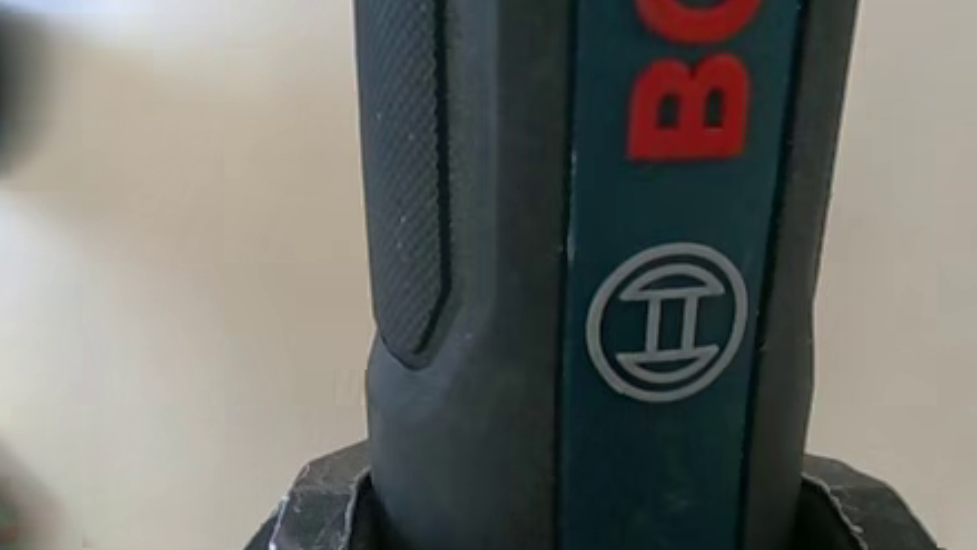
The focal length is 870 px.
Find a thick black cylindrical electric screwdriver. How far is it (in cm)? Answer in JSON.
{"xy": [606, 23], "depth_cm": 5.4}
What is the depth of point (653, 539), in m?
0.065
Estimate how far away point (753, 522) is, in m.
0.067
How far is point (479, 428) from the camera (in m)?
0.062
